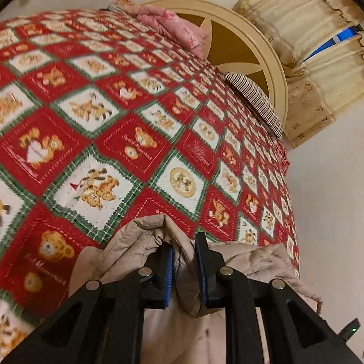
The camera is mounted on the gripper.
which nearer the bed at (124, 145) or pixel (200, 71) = the bed at (124, 145)
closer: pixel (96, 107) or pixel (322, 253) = pixel (96, 107)
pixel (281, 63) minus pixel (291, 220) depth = 37.3 cm
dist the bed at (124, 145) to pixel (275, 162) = 87.1 cm
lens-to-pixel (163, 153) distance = 26.7 cm
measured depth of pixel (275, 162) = 85.1 cm
